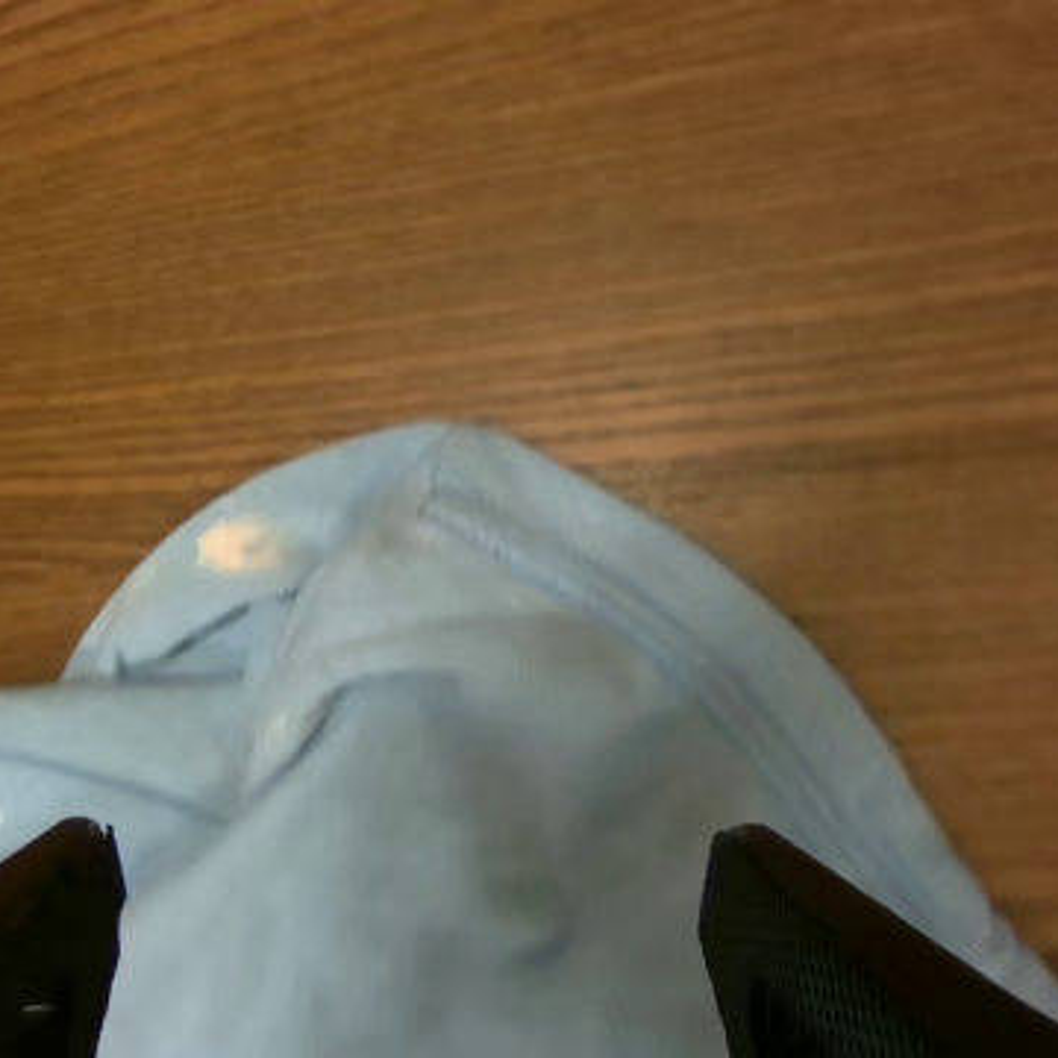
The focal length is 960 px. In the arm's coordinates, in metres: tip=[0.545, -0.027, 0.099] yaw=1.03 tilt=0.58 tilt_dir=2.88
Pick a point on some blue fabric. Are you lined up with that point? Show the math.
Blue fabric: at (421, 715)
Where the gripper would land: (495, 767)
Error right in the image: about -0.014 m
Error up in the image: about 0.009 m
Image right, in the arm's axes = (cos(yaw), sin(yaw)) = (cos(1.03), sin(1.03)) = (0.515, 0.857)
Image up, in the arm's axes = (-sin(yaw), cos(yaw)) = (-0.857, 0.515)
Move = error right * image right + error up * image up = -0.014 * (0.515, 0.857) + 0.009 * (-0.857, 0.515) = (-0.015, -0.007) m
Target = tip + move = (0.545, -0.027) + (-0.015, -0.007) = (0.530, -0.034) m
Length of the move = sqrt((-0.015)^2 + (-0.007)^2) = 0.017 m
Lined up (within 0.02 m)? 0.017 < 0.02, so yes
